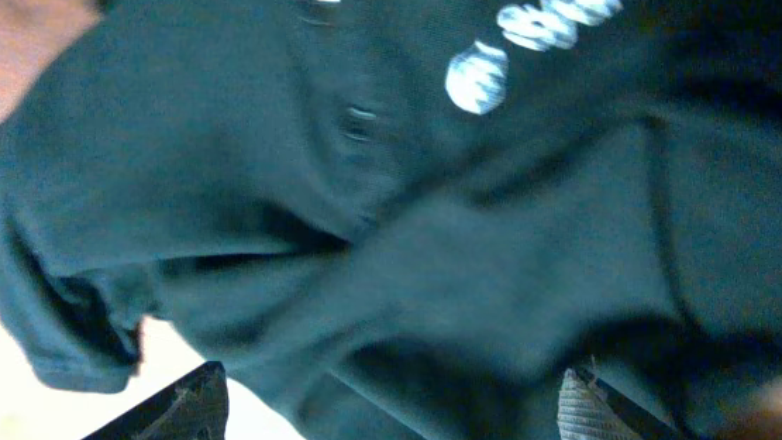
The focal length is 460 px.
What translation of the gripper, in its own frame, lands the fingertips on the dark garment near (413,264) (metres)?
Right by 0.007 m, down by 0.020 m, forward by 0.097 m
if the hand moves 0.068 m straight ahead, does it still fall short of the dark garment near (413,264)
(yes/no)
Yes
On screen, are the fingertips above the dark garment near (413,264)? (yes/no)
No
